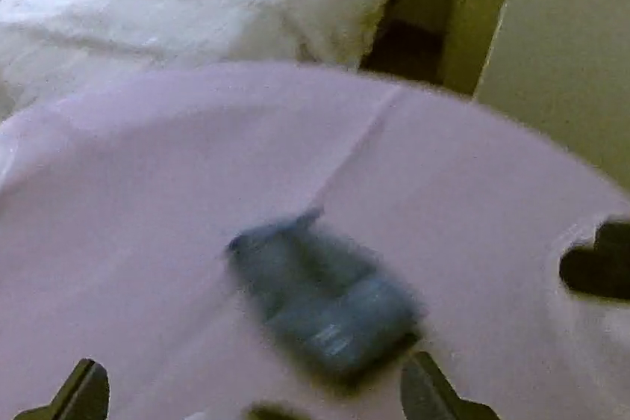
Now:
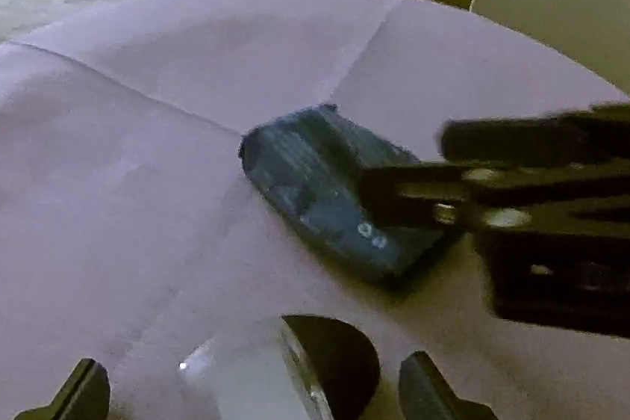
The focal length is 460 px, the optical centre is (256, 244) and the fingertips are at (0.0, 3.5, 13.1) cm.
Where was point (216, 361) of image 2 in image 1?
out of view
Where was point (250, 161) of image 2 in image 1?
[232, 264]
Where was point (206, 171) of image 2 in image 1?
[196, 264]
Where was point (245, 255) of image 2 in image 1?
[221, 347]
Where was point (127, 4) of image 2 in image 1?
[141, 78]
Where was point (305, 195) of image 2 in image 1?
[276, 300]
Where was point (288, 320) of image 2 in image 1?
[250, 411]
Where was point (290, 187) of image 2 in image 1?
[264, 292]
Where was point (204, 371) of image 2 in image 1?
out of view
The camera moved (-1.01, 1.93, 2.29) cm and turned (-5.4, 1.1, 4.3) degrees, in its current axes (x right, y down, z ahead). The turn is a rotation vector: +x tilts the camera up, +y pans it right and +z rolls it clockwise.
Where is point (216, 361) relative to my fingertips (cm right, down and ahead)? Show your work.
Match in image 1: out of view, so can't triangulate
Estimated depth ≈ 12.7 cm
Right of the camera = (x - centre x) · depth / focal length = (216 - 256) · 12.7 / 460 = -1.1 cm
Down from the camera = (y - centre y) · depth / focal length = (361 - 244) · 12.7 / 460 = 3.2 cm
From the fingertips = (right, down, depth) - fingertips = (-1.1, 3.2, 12.7) - (0.0, 3.5, 13.1) = (-1.1, -0.3, -0.4) cm
If I closed now, would that point be between the fingertips? yes
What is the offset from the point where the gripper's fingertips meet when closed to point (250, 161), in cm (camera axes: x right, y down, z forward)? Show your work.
Match in image 1: (232, 264)
Lens distortion: small
Corrected for the turn = (232, 264) rotated by (5.4, -1.1, -4.3) degrees = (223, 223)
Disparity in y = 223 - 161 = 62 px
Pixels from centre = 223 - 244 = -21 px
Depth = (focal length · move down - pixels from centre · move ahead) / disparity = (460 · 1.93 - (-21) · 2.29) / 62 = (887.8 - (-48.09)) / 62 = 935.89 / 62 = 15.1 cm
Right of the camera = (x - centre x) · depth / focal length = (250 - 256) · 15.1 / 460 = -0.2 cm
Down from the camera = (y - centre y) · depth / focal length = (161 - 244) · 15.1 / 460 = -2.7 cm
From the fingertips = (right, down, depth) - fingertips = (-0.2, -2.7, 15.1) - (0.0, 3.5, 13.1) = (-0.2, -6.2, 2.0) cm
If I closed now, would that point be between the fingertips? no
